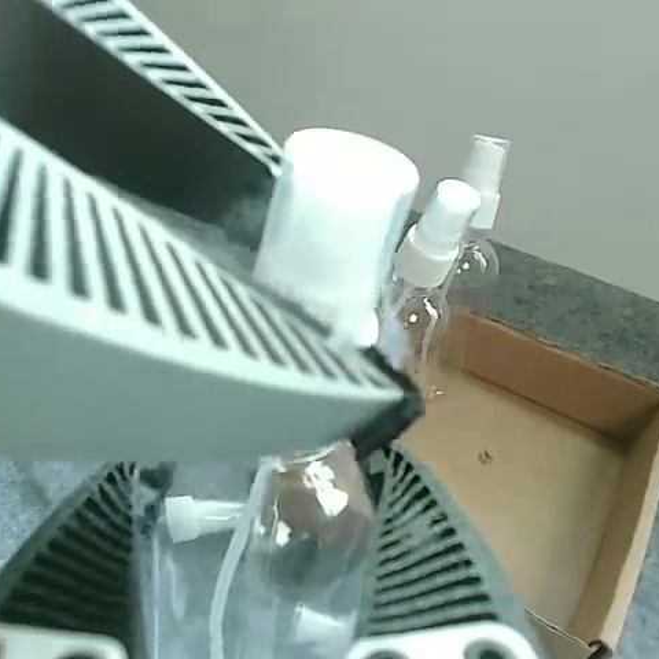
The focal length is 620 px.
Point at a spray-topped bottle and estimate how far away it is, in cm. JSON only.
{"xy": [471, 278], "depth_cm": 30.7}
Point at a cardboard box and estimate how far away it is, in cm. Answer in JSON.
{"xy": [548, 440], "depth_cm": 33.5}
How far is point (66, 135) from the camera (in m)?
0.091
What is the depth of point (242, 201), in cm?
10.0
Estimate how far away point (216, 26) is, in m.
0.558
